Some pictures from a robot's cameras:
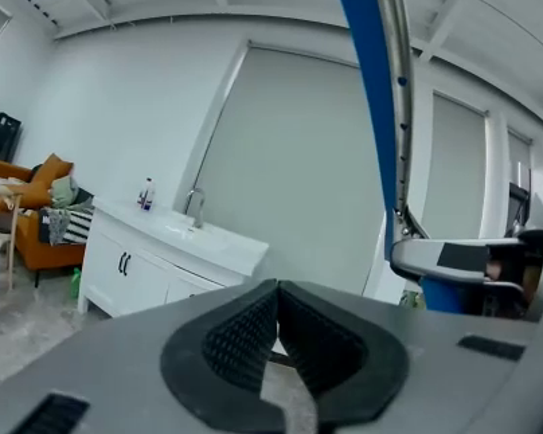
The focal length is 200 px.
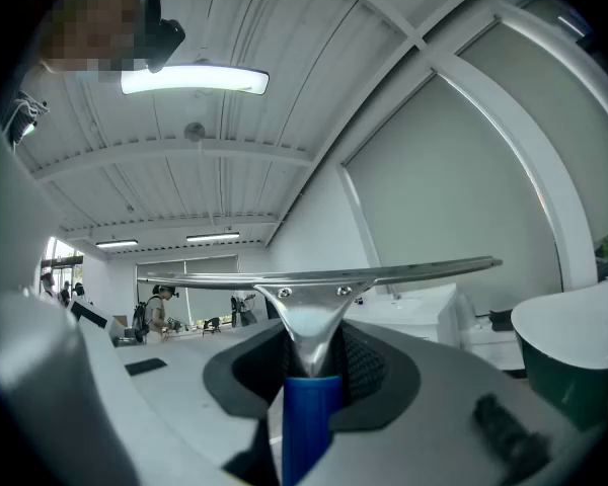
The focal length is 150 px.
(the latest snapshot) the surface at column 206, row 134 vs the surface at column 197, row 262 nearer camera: the surface at column 206, row 134
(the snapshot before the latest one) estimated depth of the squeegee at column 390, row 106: 0.07 metres
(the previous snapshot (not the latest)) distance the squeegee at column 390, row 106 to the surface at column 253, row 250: 1.22 metres
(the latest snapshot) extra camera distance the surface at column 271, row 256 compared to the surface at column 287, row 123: 3.46 metres
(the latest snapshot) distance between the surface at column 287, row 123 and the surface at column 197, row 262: 4.83 metres
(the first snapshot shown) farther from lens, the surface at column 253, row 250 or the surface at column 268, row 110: the surface at column 268, row 110
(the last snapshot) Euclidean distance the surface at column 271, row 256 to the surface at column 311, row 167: 3.51 metres
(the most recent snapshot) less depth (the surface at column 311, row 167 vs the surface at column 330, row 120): the surface at column 330, row 120
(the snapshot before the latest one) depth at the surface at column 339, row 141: 1.52 metres
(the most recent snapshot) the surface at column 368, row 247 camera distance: 1.63 metres
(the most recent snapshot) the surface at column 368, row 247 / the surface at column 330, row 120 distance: 1.62 metres
